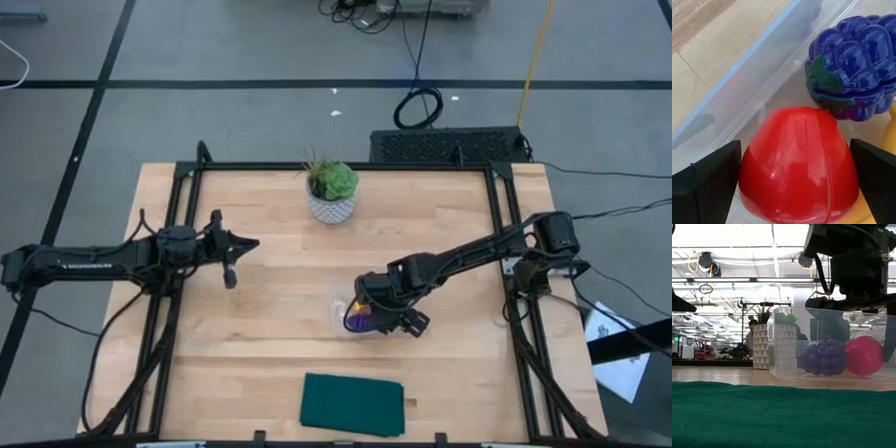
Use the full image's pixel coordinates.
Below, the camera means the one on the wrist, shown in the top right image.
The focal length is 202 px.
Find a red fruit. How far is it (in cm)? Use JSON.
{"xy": [796, 167], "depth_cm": 7.7}
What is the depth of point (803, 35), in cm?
11.8
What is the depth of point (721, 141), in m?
0.125
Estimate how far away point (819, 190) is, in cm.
7.5
